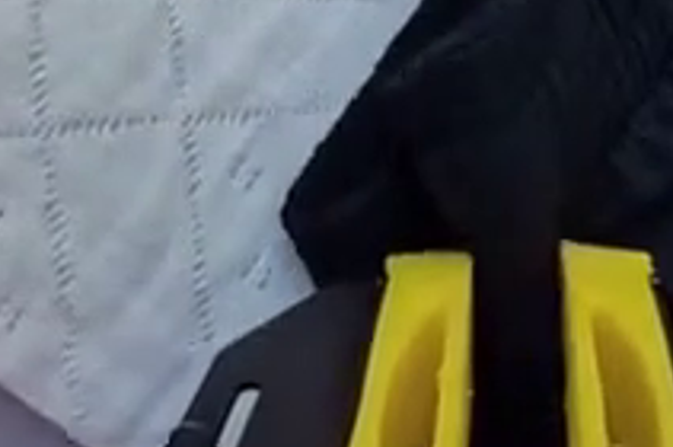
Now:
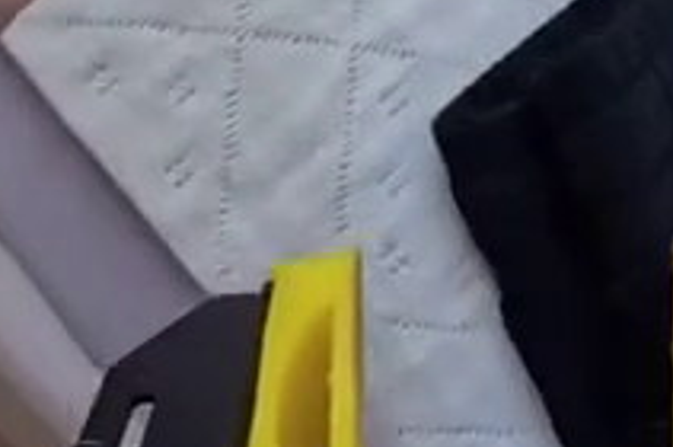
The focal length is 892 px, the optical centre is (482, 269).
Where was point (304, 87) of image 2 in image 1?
[136, 181]
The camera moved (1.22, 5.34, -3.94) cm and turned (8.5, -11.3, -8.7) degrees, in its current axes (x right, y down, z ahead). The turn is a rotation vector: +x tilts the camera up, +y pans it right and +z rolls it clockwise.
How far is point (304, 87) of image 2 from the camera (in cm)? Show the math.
In image 1: (136, 181)
Lens distortion: too large to triangulate
Estimated depth ~ 25.1 cm
